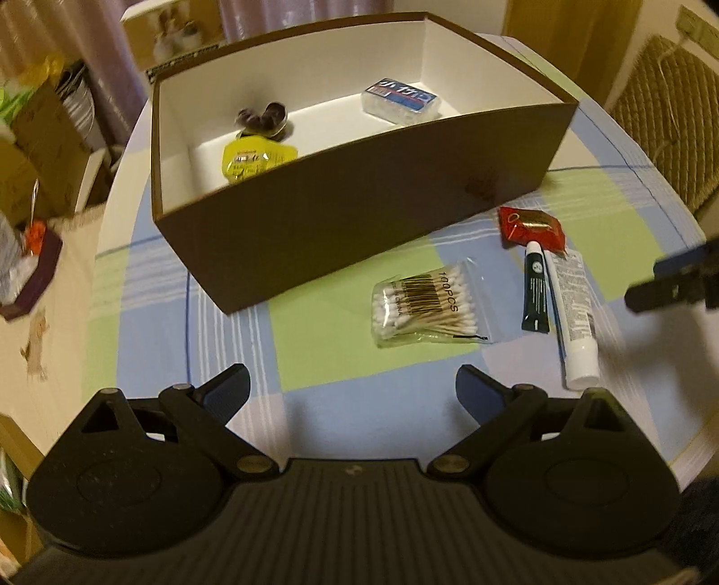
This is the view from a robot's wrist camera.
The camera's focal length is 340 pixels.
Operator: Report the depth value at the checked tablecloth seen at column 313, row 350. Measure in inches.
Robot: 9.3 in or so.
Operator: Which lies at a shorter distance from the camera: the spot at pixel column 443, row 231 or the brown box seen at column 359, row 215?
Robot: Looks like the brown box seen at column 359, row 215.
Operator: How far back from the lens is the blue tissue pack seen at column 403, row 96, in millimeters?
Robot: Roughly 344 mm from the viewpoint.
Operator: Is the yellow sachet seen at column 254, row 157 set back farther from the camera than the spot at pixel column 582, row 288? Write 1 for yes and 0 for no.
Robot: 1
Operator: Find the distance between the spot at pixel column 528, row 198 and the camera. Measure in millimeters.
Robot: Roughly 309 mm.
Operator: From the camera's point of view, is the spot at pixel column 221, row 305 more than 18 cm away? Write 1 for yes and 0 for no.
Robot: 1
